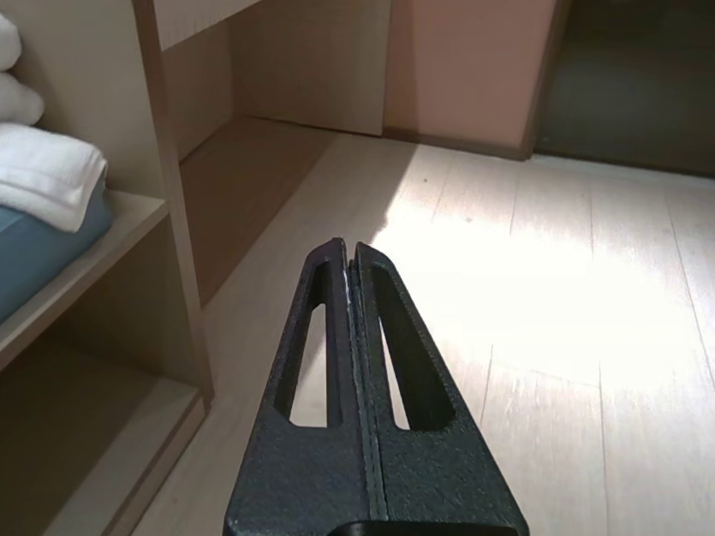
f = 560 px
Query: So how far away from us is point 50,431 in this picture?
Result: 31 in
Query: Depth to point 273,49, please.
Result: 65 in
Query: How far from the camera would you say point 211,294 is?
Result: 45 in
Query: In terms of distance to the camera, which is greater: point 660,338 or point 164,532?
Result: Point 660,338
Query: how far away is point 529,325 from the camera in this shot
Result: 44 in
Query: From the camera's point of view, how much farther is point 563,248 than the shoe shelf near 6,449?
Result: 23 in
